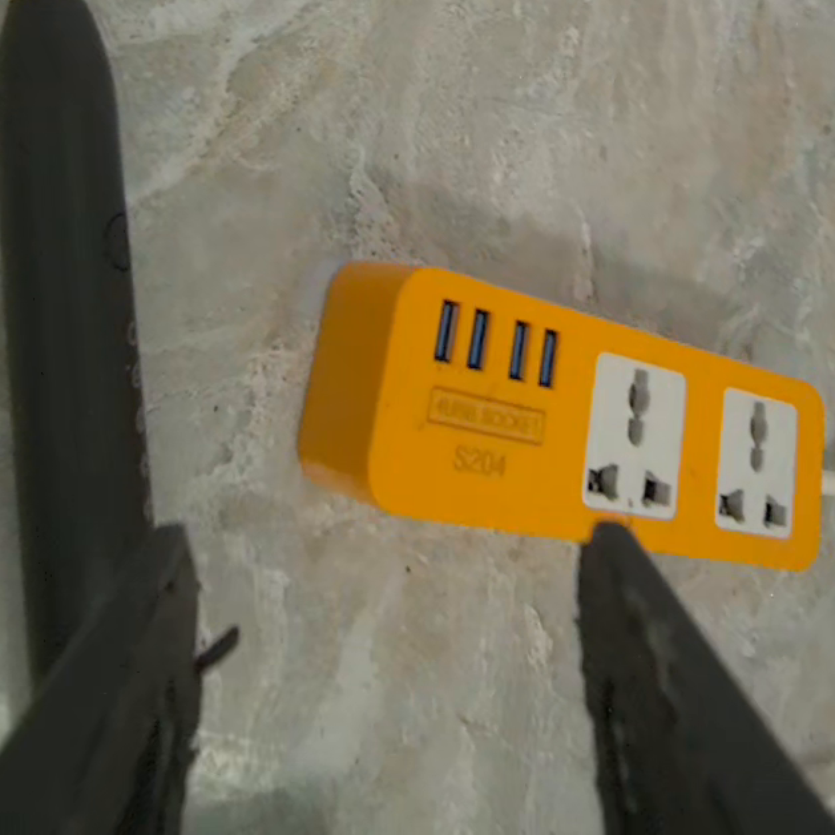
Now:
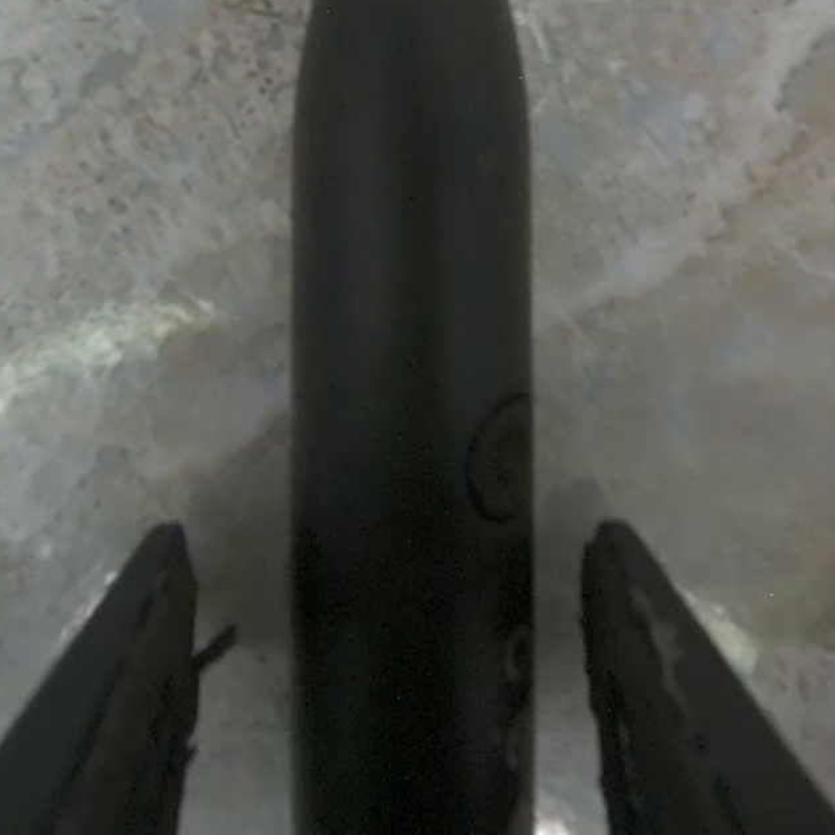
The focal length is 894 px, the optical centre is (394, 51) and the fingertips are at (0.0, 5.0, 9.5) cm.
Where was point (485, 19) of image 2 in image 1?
[93, 47]
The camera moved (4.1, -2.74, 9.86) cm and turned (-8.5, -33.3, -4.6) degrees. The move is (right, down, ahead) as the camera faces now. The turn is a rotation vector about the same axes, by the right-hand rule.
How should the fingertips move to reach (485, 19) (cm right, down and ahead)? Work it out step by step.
Match in image 1: (93, 47)
Lens distortion: small
Without the rotation = (93, 47) rotated by (8.5, 33.3, 4.6) degrees = (635, -92)
Shift in x = 635 - 485 = 150 px
Pixels from centre = 635 - 394 = 241 px
Depth = (focal length * move right - pixels from centre * move ahead) / shift = (894 * 4.1 - 241 * 9.86) / 150 = (3665.4 - 2376.26) / 150 = 1289.14 / 150 = 8.6 cm
Right of the camera = (x - centre x) * depth / focal length = (485 - 394) * 8.6 / 894 = 0.9 cm
Down from the camera = (y - centre y) * depth / focal length = (19 - 51) * 8.6 / 894 = -0.3 cm
From the fingertips = (right, down, depth) - fingertips = (0.9, -0.3, 8.6) - (0.0, 5.0, 9.5) = (0.9, -5.3, -0.9) cm
Between the fingers? no
